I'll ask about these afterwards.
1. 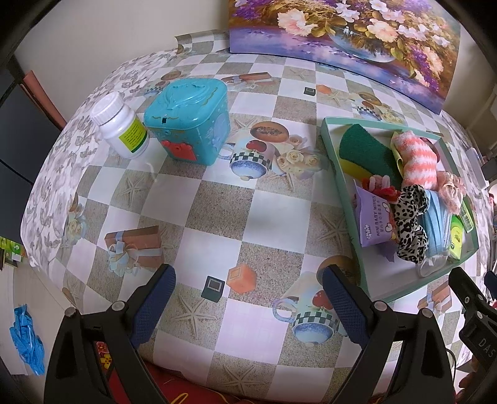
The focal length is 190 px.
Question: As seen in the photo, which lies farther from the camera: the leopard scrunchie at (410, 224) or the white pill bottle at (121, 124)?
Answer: the white pill bottle

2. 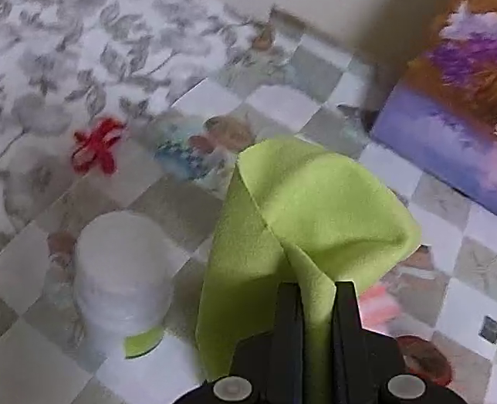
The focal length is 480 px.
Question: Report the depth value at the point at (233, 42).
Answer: 0.554 meters

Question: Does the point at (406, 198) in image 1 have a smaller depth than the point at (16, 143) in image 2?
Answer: yep

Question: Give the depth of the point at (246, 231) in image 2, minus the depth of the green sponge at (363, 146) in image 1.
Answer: -0.056 meters

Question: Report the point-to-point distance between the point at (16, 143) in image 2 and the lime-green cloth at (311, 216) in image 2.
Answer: 0.335 meters

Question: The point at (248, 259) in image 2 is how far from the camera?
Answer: 0.135 meters

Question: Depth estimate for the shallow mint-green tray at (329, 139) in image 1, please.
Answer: 0.203 meters

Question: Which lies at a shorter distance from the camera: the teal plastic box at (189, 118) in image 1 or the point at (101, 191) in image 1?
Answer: the teal plastic box at (189, 118) in image 1

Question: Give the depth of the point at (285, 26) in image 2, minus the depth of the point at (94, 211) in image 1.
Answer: 0.312 meters

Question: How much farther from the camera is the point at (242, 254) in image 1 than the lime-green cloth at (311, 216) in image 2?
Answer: 0.043 meters

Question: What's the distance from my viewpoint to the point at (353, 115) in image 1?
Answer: 0.251 meters

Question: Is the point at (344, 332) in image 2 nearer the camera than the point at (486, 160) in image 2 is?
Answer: yep

